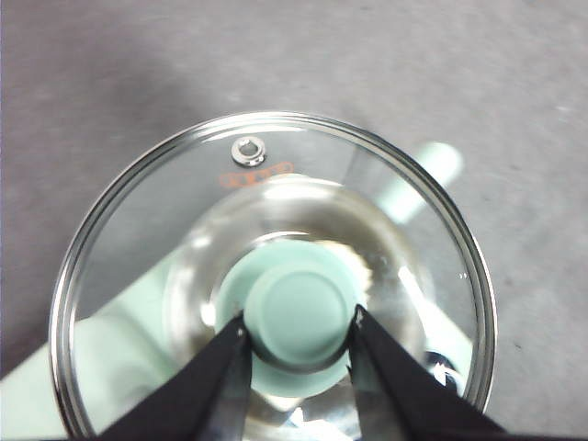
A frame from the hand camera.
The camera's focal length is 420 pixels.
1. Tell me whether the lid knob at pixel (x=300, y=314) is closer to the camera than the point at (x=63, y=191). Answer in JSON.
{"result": true}
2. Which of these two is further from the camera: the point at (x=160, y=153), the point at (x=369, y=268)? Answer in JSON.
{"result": "point at (x=369, y=268)"}
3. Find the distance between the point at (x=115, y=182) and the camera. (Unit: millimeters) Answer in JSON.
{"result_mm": 152}
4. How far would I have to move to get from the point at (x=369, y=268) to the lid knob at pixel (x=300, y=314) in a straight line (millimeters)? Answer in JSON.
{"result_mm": 85}
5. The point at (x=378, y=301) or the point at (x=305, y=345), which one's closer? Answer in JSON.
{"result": "point at (x=305, y=345)"}
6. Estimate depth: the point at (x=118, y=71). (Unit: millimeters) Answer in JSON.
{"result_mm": 410}
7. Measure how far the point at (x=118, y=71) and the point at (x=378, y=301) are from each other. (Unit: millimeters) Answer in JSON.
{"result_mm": 357}
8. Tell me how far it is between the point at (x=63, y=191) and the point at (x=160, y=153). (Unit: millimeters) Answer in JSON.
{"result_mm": 270}
